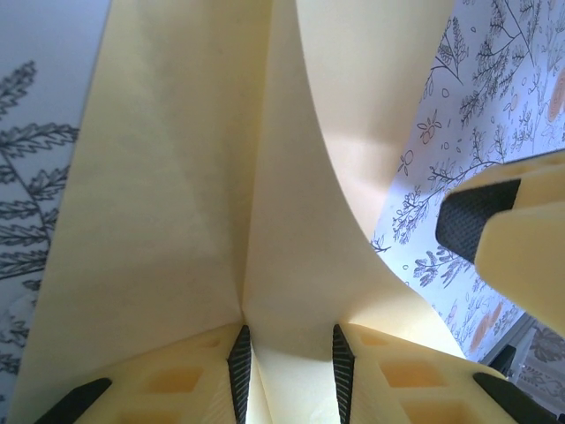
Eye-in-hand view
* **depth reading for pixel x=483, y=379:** 61 mm
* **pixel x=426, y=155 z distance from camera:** 136 mm
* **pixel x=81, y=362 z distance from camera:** 66 mm
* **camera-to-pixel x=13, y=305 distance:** 55 mm
